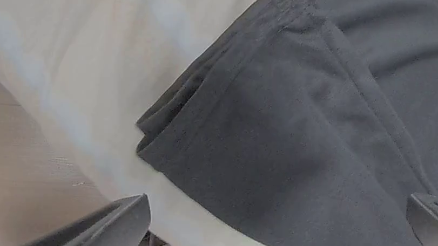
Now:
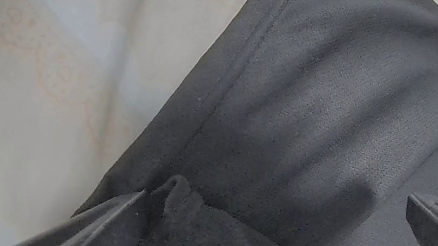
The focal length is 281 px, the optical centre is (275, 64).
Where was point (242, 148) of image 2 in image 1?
[319, 3]
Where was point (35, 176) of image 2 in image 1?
out of view
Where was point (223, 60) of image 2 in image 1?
out of view
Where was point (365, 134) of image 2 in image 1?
[385, 23]
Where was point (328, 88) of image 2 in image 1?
out of view
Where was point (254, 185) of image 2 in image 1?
[323, 25]
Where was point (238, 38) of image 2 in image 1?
out of view
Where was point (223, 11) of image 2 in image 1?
out of view
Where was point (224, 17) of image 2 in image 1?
out of view
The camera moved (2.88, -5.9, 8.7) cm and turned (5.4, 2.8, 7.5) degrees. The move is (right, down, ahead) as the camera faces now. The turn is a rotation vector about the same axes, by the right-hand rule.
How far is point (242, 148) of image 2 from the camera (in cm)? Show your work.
In image 1: (319, 3)
Lens distortion: small
With the camera's turn undone = (319, 3) rotated by (-5.4, -2.8, -7.5) degrees = (298, 26)
Disparity in y = 26 - 148 = -122 px
Pixels from centre = 26 - 64 = -38 px
Depth = (focal length * move down - pixels from centre * move ahead) / disparity = (281 * (-5.9) - (-38) * 8.7) / (-122) = (-1657.9 - (-330.6)) / (-122) = -1327.3 / (-122) = 10.9 cm
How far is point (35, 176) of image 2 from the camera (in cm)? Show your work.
In image 1: out of view, so can't triangulate
Estimated depth: about 6.9 cm
